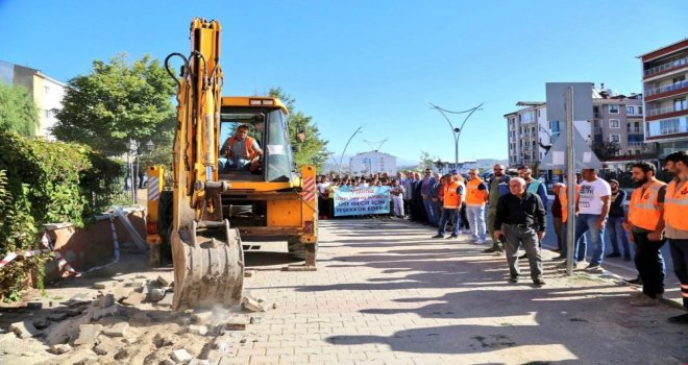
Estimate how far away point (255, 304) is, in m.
6.039
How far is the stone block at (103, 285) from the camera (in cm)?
743.0
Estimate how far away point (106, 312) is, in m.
5.508
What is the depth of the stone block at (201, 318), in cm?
555.1
